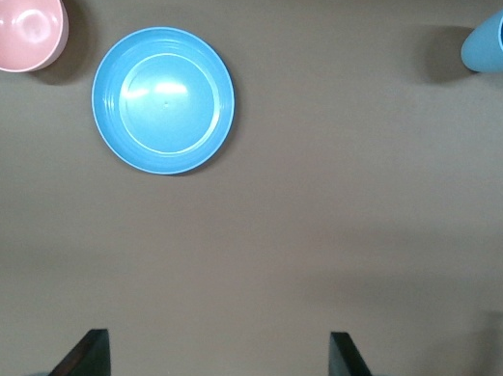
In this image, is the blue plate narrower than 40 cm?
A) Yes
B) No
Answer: A) Yes
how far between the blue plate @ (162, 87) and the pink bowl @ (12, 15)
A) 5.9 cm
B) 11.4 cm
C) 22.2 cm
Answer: C) 22.2 cm
